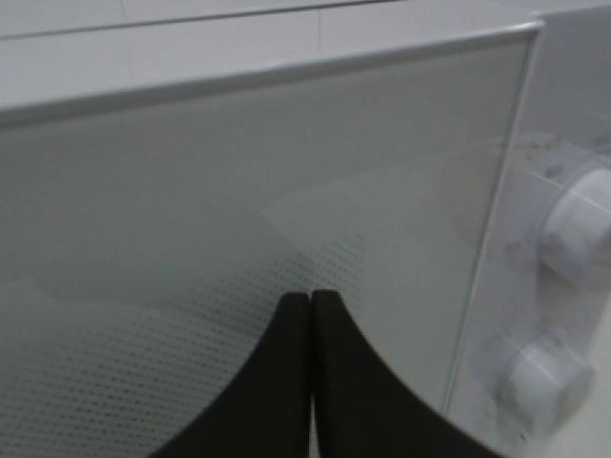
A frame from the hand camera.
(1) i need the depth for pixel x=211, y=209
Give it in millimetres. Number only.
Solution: 104
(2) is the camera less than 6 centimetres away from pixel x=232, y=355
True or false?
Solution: False.
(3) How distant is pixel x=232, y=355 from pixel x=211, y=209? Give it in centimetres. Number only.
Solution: 4.1
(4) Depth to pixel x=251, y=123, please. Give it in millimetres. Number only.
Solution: 99
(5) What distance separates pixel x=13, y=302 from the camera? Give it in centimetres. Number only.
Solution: 9.6
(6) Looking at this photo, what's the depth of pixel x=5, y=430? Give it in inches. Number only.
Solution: 4.3
